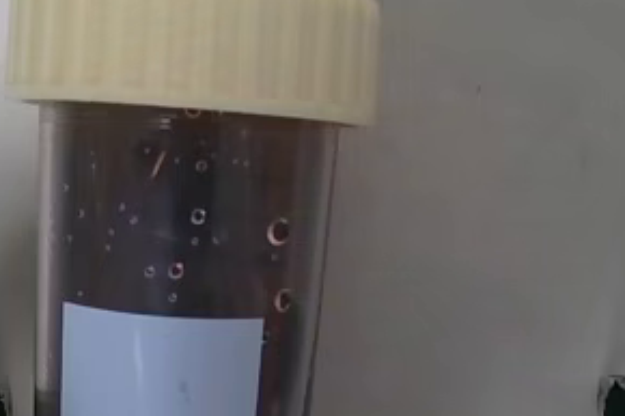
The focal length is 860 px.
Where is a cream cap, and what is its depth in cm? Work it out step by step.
Pixel: (110, 26)
Edge pixels: (11, 18), (375, 46)
Size in the image = √((375 − 11)² + (46 − 18)²) = 365 px
True size ≈ 3.2 cm
Depth = focal length × true size ÷ size in the image = 860 × 3.2 ÷ 365 = 7.5 cm
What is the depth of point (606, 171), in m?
0.093
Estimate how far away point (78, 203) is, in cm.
7.6
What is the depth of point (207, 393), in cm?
7.7
